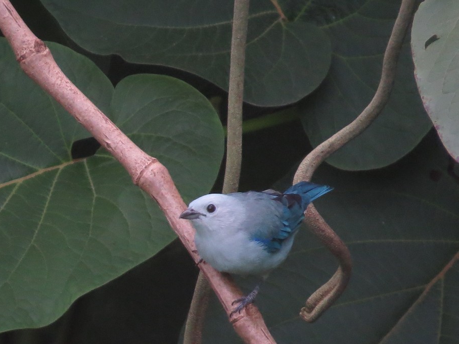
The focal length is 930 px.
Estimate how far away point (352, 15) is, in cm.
87.4
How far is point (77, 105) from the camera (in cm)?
64.5
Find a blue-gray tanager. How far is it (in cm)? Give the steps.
Location: (249, 228)
Edges: (197, 251), (331, 188)
Span in pixels = √((331 - 197)² + (251 - 188)²) = 148 px
Real span ≈ 11.5 cm
Depth = focal length × real span / span in pixels = 930 × 11.5 / 148 = 72.3 cm
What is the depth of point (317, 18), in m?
0.882
